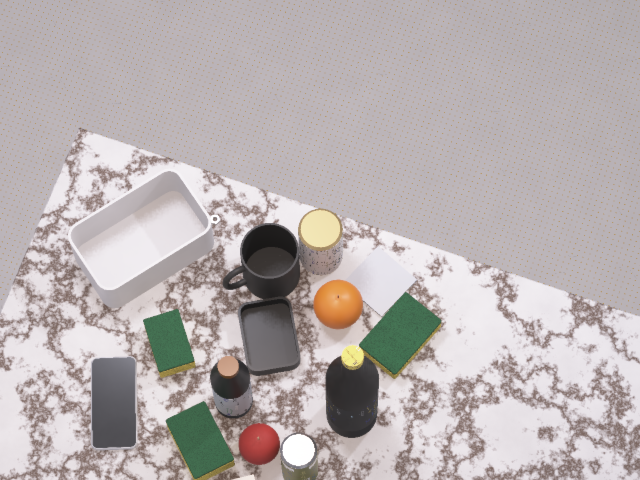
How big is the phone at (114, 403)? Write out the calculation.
Physical size ≈ 14.0 cm
Opposite edges: (114, 357), (114, 449)
Size in pixels = 449 - 357 = 92 px
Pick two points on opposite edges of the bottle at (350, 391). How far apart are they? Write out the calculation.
Physical size ≈ 7.3 cm
Opposite edges: (326, 391), (378, 391)
Size in pixels = 378 - 326 = 52 px
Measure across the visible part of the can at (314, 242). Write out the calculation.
Physical size ≈ 6.3 cm
Opposite edges: (299, 242), (342, 242)
Size in pixels = 342 - 299 = 43 px
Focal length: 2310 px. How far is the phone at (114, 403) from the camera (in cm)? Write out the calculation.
Depth = focal length × physical size / size in pixels = 2310 × 14.0 / 92 = 351.5 cm
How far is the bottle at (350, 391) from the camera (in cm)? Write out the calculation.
Depth = focal length × physical size / size in pixels = 2310 × 7.3 / 52 = 324.3 cm
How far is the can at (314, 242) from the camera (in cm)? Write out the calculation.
Depth = focal length × physical size / size in pixels = 2310 × 6.3 / 43 = 338.4 cm
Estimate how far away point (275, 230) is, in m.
3.435
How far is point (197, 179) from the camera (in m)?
3.550
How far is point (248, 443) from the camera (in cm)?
335.6
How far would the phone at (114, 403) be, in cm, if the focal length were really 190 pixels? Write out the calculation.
Depth = focal length × physical size / size in pixels = 190 × 14.0 / 92 = 28.9 cm
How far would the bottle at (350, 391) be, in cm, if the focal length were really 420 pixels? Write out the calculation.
Depth = focal length × physical size / size in pixels = 420 × 7.3 / 52 = 59.0 cm
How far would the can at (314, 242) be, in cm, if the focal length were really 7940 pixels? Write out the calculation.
Depth = focal length × physical size / size in pixels = 7940 × 6.3 / 43 = 1163.3 cm
